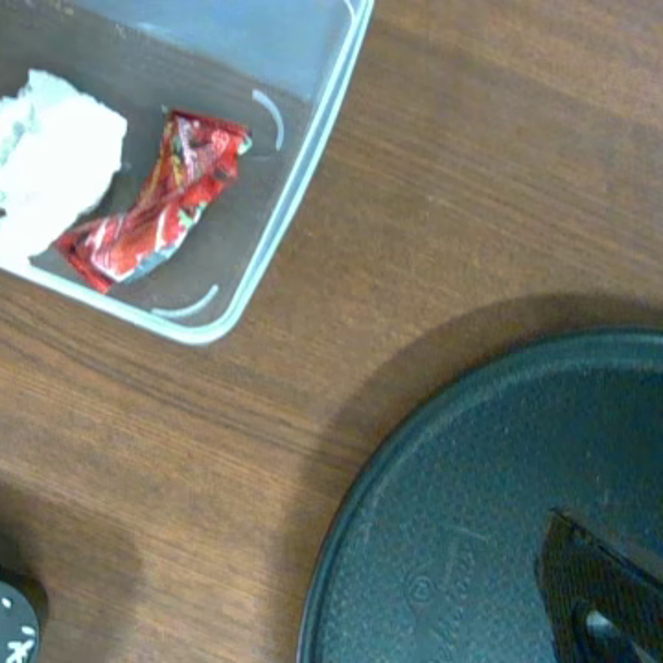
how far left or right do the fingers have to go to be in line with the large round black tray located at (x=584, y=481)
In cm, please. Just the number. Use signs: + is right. 17.8
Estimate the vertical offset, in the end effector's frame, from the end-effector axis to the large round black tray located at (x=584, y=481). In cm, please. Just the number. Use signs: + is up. -14.0
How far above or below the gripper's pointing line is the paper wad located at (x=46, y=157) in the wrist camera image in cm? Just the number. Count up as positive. 1.8
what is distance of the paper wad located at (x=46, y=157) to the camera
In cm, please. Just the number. 30.6
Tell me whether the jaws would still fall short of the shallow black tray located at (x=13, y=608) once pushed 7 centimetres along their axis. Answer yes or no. yes
